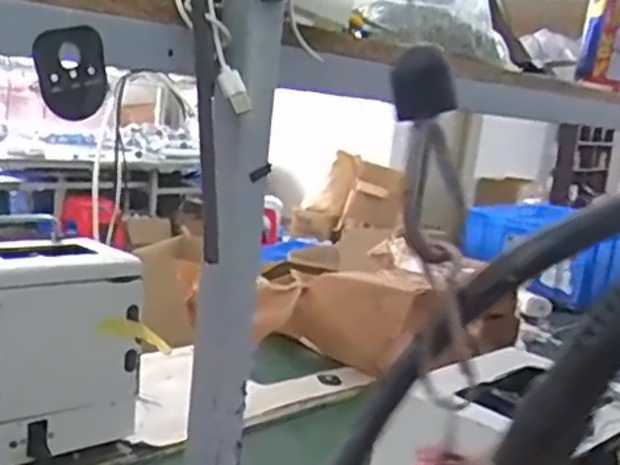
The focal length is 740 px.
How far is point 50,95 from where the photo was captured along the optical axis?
0.420 metres

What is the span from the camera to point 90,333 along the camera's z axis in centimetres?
98.5

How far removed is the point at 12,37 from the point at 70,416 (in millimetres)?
710

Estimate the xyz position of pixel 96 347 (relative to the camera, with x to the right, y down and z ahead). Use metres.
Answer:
(-0.292, 0.157, 0.994)

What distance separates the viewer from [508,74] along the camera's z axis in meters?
0.801

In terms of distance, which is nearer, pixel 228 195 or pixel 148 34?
pixel 148 34

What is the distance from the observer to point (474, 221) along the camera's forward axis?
231.6cm

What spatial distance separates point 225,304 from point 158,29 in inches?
7.76

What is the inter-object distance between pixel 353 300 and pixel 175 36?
41.54 inches

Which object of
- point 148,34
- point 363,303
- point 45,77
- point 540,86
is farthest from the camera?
point 363,303

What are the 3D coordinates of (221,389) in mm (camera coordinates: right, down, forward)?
(-64, 113, 528)

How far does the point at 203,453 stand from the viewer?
0.531m

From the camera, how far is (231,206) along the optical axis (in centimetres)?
52.1

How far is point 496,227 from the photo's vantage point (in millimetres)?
2289

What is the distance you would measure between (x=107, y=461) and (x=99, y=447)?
2.6cm

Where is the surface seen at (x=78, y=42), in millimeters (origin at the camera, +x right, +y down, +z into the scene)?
(-134, -110, 422)

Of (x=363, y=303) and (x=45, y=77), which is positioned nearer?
(x=45, y=77)

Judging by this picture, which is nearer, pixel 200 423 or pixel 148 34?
pixel 148 34

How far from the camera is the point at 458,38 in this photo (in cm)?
71.6

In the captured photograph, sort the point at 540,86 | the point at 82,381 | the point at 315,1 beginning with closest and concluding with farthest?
the point at 315,1, the point at 540,86, the point at 82,381

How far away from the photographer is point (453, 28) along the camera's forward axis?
711mm

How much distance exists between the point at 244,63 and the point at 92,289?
1.896 ft

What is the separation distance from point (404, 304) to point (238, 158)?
3.151ft
